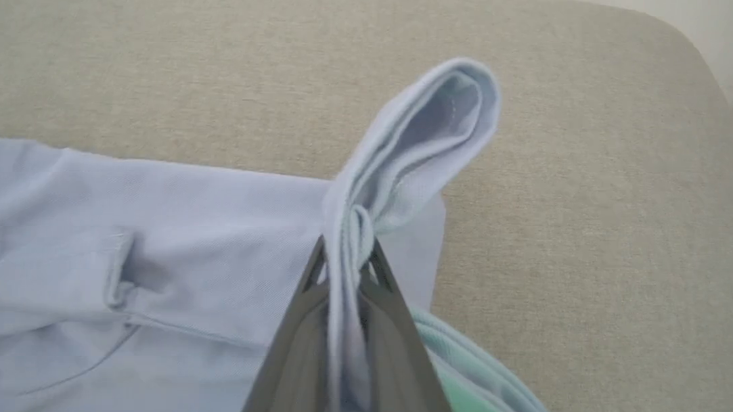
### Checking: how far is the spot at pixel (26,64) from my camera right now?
Roughly 262 mm

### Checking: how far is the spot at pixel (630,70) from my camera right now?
Roughly 327 mm

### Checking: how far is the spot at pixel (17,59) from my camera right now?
Roughly 263 mm

